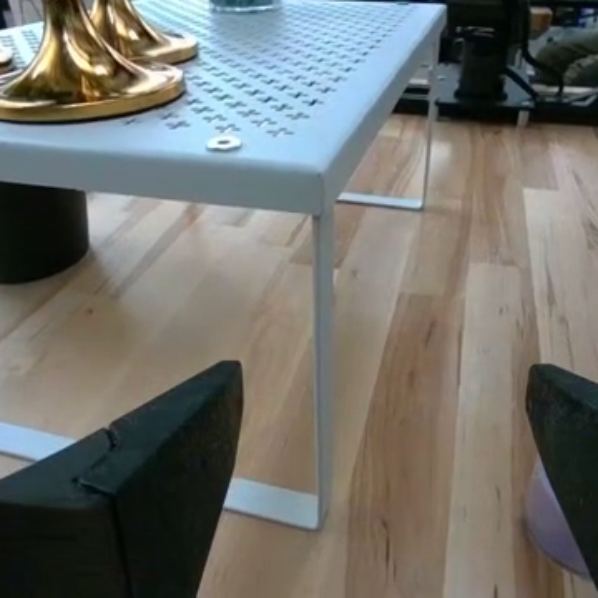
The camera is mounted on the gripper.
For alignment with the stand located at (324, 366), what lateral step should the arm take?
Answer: 18 millimetres to the left.
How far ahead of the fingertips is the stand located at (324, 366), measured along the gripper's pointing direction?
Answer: 72 millimetres.
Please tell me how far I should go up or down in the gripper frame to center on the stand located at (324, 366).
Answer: 28 millimetres down.
